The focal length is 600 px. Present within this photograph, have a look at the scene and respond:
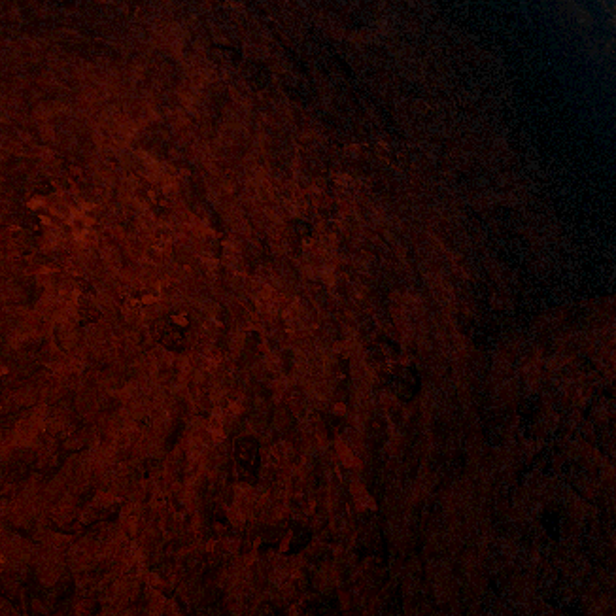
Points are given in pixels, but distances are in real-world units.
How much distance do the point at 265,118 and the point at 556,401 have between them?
1.81 metres

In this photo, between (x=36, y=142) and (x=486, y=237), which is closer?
(x=36, y=142)

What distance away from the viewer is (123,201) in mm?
2261

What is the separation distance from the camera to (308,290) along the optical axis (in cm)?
264

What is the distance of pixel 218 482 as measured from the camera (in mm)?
1910

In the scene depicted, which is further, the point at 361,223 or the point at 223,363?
the point at 361,223

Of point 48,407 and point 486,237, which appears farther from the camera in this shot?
point 486,237

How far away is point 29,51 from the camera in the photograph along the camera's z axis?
2384mm

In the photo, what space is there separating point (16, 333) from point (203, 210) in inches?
40.4

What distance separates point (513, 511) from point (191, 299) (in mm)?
1583

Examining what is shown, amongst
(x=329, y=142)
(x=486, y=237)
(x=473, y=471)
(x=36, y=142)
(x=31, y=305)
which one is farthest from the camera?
(x=486, y=237)

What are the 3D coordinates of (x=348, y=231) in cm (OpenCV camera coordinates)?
(17, -34, 295)

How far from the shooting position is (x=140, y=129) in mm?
2466

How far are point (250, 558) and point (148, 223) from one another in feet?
4.18

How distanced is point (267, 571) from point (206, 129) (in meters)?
1.83

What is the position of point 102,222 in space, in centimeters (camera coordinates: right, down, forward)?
(-73, -29, 215)

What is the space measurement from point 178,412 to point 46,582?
2.21ft

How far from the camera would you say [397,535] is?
2249 millimetres

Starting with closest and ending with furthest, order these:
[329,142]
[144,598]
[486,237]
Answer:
[144,598] → [329,142] → [486,237]

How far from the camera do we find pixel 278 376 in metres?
2.30

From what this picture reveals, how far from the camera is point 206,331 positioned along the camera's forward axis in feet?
7.27

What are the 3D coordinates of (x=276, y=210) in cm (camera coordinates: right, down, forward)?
(-15, -41, 277)

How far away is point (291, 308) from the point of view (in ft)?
8.23
